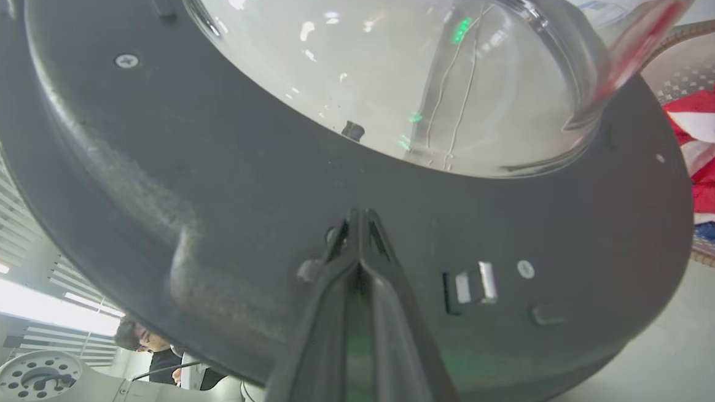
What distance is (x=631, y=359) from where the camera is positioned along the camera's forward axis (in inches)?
17.50

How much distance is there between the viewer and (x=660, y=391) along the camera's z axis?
1.318 ft

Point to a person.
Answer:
(148,344)

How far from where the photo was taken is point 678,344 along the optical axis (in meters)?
0.396

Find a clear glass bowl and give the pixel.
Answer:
[394,61]

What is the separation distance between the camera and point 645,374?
1.393ft

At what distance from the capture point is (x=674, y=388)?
388mm

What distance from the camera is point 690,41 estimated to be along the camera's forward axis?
0.326 m
